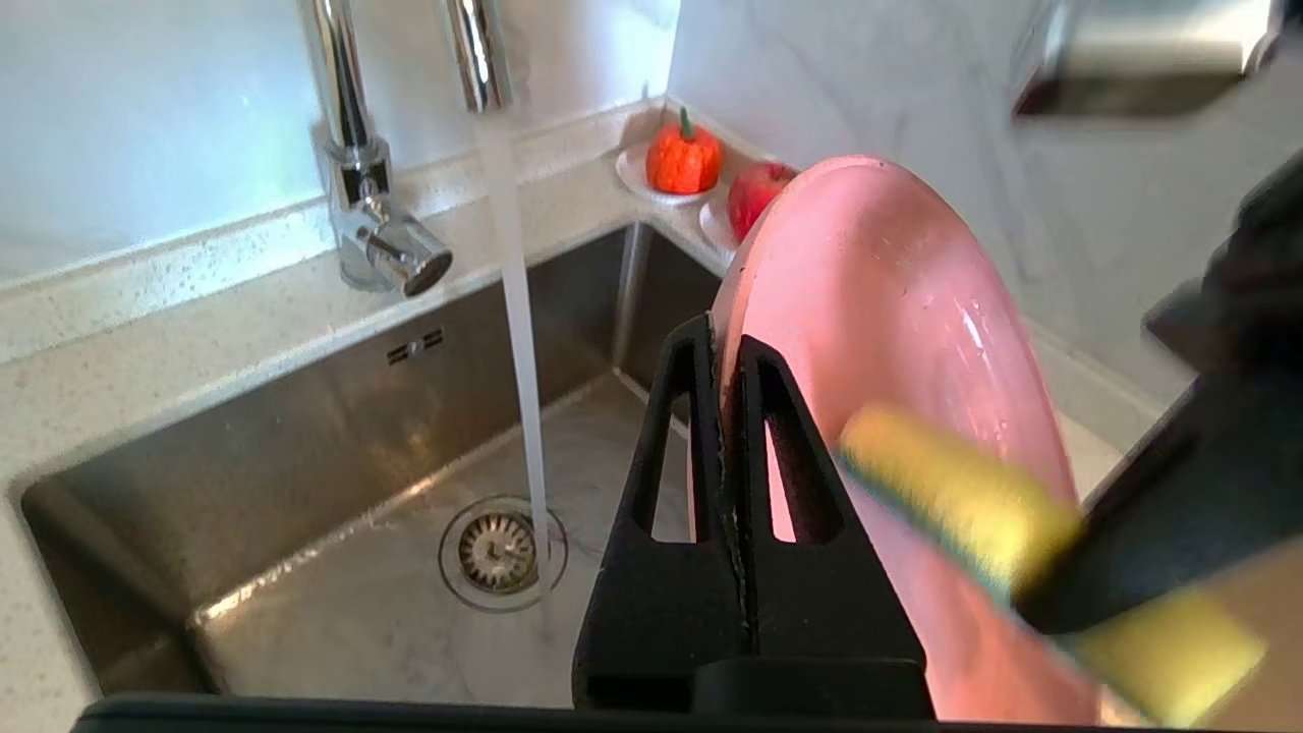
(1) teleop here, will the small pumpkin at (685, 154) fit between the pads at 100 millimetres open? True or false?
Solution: true
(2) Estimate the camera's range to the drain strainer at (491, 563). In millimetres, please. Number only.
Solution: 651
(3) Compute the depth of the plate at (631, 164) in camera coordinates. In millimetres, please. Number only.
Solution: 698
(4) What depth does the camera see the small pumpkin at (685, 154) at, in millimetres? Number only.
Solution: 644
